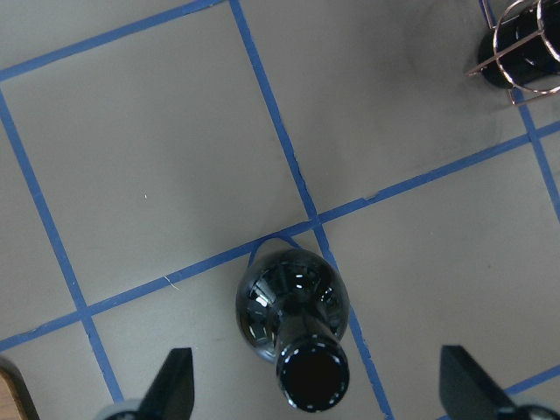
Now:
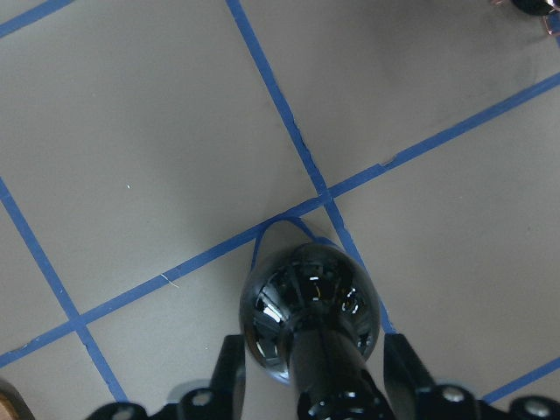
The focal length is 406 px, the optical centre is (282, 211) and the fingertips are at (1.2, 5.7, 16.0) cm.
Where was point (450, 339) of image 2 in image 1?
[416, 358]
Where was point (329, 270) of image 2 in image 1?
[312, 271]
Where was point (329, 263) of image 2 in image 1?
[312, 266]
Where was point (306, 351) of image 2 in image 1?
[290, 326]
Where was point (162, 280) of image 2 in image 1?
[164, 281]
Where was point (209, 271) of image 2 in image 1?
[207, 278]
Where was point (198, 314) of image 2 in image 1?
[193, 315]
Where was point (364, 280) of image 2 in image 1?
[340, 286]
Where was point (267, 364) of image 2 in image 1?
[257, 344]
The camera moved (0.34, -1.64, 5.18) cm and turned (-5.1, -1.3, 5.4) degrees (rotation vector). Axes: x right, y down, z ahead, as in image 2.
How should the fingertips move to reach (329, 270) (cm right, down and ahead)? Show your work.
In image 1: (312, 271)
Lens distortion: small
Corrected for the turn = (312, 271) rotated by (5.1, 1.3, -5.4) degrees = (325, 231)
Parallax in y = 231 - 270 = -39 px
Pixels from centre = 231 - 211 = 20 px
Depth = (focal length * move down - pixels from centre * move ahead) / parallax = (406 * (-1.64) - 20 * 5.18) / (-39) = (-665.84 - 103.6) / (-39) = -769.44 / (-39) = 19.7 cm
Right of the camera = (x - centre x) * depth / focal length = (329 - 282) * 19.7 / 406 = 2.3 cm
Down from the camera = (y - centre y) * depth / focal length = (270 - 211) * 19.7 / 406 = 2.9 cm
From the fingertips = (right, down, depth) - fingertips = (2.3, 2.9, 19.7) - (1.2, 5.7, 16.0) = (1.1, -2.8, 3.7) cm
Between the fingers? no
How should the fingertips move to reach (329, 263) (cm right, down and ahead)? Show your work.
In image 1: (312, 266)
Lens distortion: small
Corrected for the turn = (312, 266) rotated by (5.1, 1.3, -5.4) degrees = (324, 226)
Parallax in y = 226 - 263 = -37 px
Pixels from centre = 226 - 211 = 15 px
Depth = (focal length * move down - pixels from centre * move ahead) / parallax = (406 * (-1.64) - 15 * 5.18) / (-37) = (-665.84 - 77.7) / (-37) = -743.54 / (-37) = 20.1 cm
Right of the camera = (x - centre x) * depth / focal length = (329 - 282) * 20.1 / 406 = 2.3 cm
Down from the camera = (y - centre y) * depth / focal length = (263 - 211) * 20.1 / 406 = 2.6 cm
From the fingertips = (right, down, depth) - fingertips = (2.3, 2.6, 20.1) - (1.2, 5.7, 16.0) = (1.1, -3.1, 4.1) cm
Between the fingers? no
